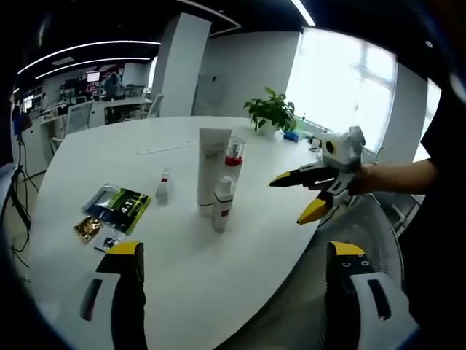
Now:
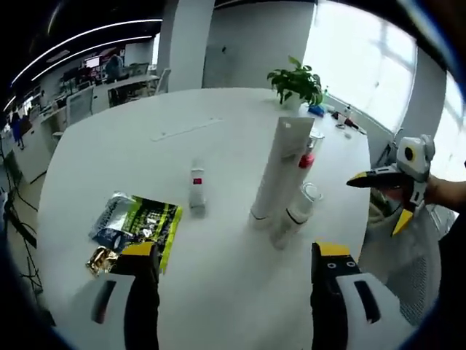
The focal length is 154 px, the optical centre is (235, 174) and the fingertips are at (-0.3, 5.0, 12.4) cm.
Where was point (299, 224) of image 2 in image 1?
[223, 202]
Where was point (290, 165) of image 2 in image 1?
[215, 162]
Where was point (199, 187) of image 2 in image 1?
[165, 184]
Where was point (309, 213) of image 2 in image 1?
[229, 193]
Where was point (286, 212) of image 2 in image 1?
[214, 195]
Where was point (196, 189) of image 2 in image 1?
[162, 185]
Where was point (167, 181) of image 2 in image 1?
[144, 180]
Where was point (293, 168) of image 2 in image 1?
[219, 165]
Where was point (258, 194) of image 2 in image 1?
[197, 186]
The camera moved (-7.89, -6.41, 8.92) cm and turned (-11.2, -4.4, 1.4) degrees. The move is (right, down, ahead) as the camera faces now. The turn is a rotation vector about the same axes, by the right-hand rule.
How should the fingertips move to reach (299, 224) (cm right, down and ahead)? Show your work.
Match in image 1: (223, 202)
Lens distortion: too large to triangulate
Depth: about 17.1 cm
Right of the camera: about 7.8 cm
Down from the camera: about 6.1 cm
Offset = (right, down, depth) - fingertips = (7.8, 6.1, 17.1) - (-0.3, 5.0, 12.4) = (8.1, 1.1, 4.7) cm
Between the fingers? no
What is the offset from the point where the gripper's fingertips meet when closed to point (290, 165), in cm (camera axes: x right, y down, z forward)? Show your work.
Match in image 1: (215, 162)
Lens distortion: small
Without the rotation = (215, 162) rotated by (11.2, 4.4, -1.4) degrees = (226, 131)
Disparity in x = 226 - 290 = -64 px
Pixels from centre = 226 - 235 = -9 px
Depth = (focal length * move right - pixels from centre * move ahead) / disparity = (154 * (-7.89) - (-9) * 8.92) / (-64) = (-1215.06 - (-80.28)) / (-64) = -1134.78 / (-64) = 17.7 cm
Right of the camera: about 6.6 cm
Down from the camera: about -1.0 cm
Offset = (right, down, depth) - fingertips = (6.6, -1.0, 17.7) - (-0.3, 5.0, 12.4) = (6.9, -6.0, 5.3) cm
Between the fingers? no
